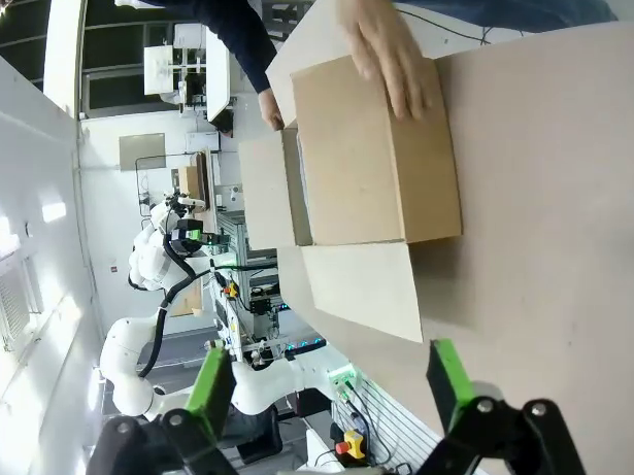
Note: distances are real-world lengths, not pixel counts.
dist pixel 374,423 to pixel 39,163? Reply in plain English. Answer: roughly 421.1 cm
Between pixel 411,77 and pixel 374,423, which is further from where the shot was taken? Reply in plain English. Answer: Pixel 374,423 is further away.
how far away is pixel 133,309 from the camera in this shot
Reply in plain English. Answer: Its depth is about 548.6 cm.
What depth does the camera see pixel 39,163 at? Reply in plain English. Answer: Pixel 39,163 sits about 327.9 cm away.
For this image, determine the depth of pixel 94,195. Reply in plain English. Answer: About 514.0 cm from the camera.
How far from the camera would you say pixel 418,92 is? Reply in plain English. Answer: 41.1 cm, roughly.
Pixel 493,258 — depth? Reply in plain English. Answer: That's 43.1 cm.
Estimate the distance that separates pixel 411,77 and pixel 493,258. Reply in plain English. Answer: Around 24.1 cm.
